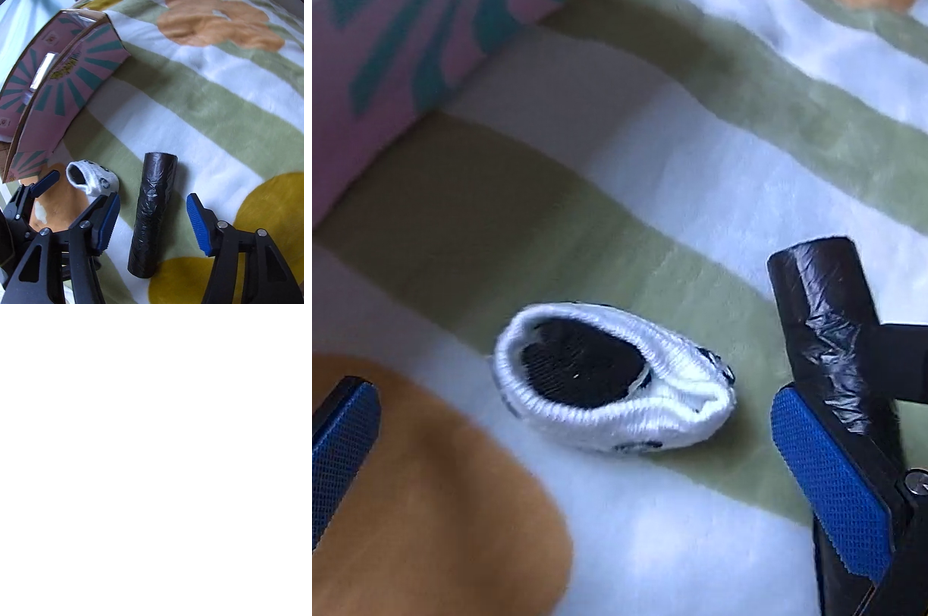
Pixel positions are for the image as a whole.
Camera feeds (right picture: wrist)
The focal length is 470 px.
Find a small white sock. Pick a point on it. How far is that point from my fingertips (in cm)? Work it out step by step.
Where the fingertips would meet: pixel (577, 375), depth: about 13.1 cm
Small white sock: pixel (616, 386), depth: about 11.4 cm
Ahead = object depth - fingertip depth = 11.4 - 13.1 = -1.7 cm
Right of the fingertips: about 1.0 cm
Down from the fingertips: about -0.1 cm
Total distance = sqrt(ahead^2 + right^2 + down^2) = sqrt((-1.7)^2 + 1.0^2 + (-0.1)^2) = 2.0 cm
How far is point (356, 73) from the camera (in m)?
0.122
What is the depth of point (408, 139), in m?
0.167
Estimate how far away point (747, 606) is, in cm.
11.9
